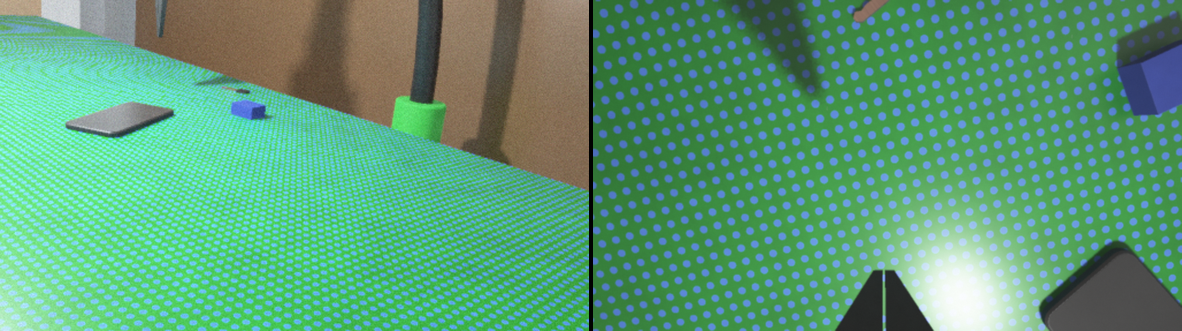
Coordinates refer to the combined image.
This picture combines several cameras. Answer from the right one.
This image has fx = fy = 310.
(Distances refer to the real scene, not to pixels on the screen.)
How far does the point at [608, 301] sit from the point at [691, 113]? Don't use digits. Fourteen centimetres
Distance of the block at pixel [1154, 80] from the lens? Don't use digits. Eighteen centimetres
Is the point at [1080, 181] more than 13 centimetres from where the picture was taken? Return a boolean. True
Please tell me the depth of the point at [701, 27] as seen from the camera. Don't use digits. Nineteen centimetres
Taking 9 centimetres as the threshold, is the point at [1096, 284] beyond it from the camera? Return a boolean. True
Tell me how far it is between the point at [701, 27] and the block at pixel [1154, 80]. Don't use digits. Twenty-eight centimetres
